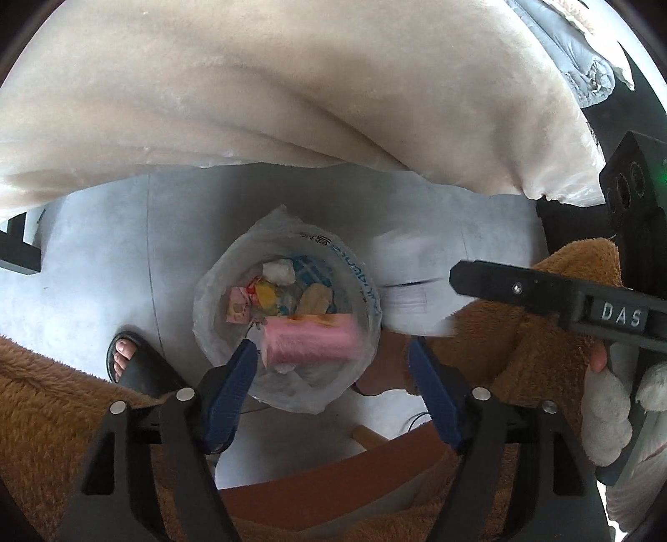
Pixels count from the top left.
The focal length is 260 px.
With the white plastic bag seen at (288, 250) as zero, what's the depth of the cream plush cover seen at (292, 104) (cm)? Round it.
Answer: -29
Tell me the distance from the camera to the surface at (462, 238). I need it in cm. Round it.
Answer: 70
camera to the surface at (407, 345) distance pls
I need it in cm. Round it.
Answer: 40
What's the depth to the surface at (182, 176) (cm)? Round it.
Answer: 42
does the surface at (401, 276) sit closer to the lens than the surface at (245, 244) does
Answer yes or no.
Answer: No.
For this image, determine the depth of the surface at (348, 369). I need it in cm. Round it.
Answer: 35
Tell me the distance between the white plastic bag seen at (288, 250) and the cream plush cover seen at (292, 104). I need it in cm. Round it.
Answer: 30
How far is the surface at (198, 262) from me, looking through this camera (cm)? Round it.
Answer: 42
